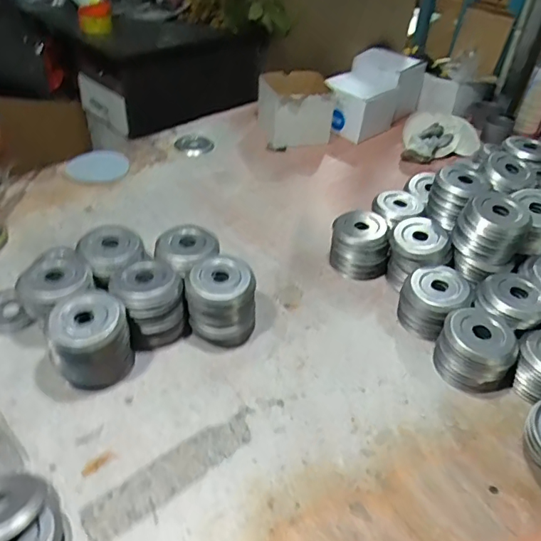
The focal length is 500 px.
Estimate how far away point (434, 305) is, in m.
0.644
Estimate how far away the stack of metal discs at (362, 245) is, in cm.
76.6
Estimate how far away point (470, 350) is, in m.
0.584
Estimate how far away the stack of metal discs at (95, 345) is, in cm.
57.7
